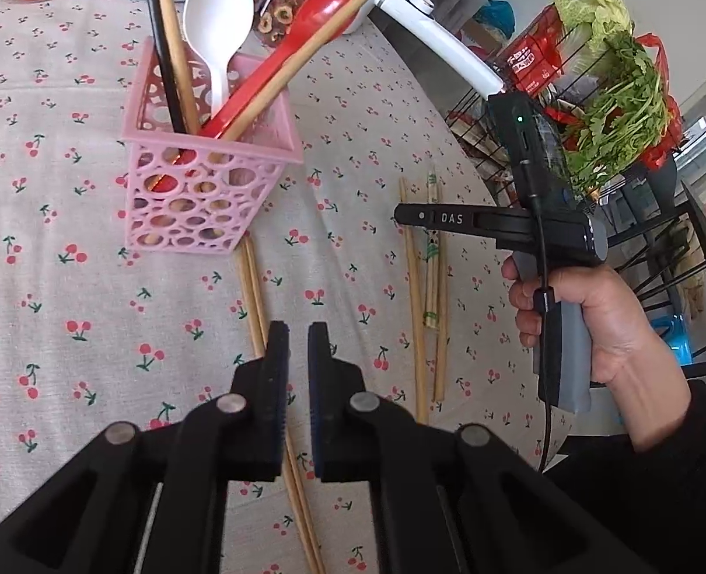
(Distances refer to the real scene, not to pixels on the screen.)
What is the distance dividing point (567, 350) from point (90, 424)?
0.279m

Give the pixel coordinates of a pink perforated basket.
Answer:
[203, 190]

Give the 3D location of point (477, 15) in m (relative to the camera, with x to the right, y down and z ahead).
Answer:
(0.974, -1.838, 1.886)

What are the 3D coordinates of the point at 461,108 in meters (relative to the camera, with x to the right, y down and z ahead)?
(0.218, -0.329, 0.603)

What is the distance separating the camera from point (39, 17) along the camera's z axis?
16.2 centimetres

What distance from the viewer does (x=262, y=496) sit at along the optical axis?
0.172m

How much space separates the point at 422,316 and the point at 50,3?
0.479 m

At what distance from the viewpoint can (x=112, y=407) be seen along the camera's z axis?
0.478 ft

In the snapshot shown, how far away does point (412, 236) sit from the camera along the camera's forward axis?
1.047 feet

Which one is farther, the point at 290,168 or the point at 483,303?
the point at 483,303

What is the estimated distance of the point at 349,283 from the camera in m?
0.263

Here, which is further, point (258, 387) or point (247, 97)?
point (247, 97)

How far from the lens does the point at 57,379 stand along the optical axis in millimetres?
132

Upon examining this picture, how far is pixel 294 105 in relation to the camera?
0.307m

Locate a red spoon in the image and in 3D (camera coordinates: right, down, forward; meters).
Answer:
(308, 21), at (-0.017, -0.124, 0.135)

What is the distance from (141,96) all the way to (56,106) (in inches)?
5.81

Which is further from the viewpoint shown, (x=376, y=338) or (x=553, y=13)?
(x=553, y=13)

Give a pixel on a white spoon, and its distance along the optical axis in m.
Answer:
(220, 15), 0.126 m

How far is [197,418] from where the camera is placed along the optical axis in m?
0.073

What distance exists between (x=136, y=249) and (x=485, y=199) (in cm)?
39.9
